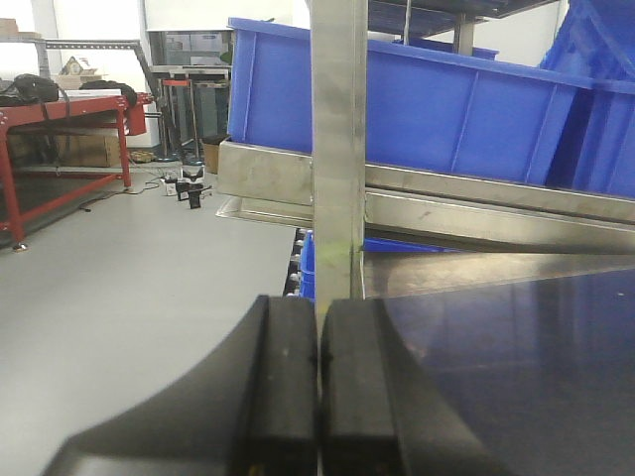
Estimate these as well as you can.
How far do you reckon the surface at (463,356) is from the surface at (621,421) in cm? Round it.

Approximately 11 centimeters.

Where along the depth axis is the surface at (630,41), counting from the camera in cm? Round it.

Approximately 86 centimeters.

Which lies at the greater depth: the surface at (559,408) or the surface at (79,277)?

The surface at (79,277).

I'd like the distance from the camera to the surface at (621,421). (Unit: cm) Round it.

Approximately 32 centimeters.

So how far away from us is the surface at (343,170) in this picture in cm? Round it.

Approximately 59 centimeters.

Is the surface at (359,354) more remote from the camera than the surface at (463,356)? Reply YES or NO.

NO.

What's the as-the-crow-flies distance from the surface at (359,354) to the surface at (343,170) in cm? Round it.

Approximately 51 centimeters.

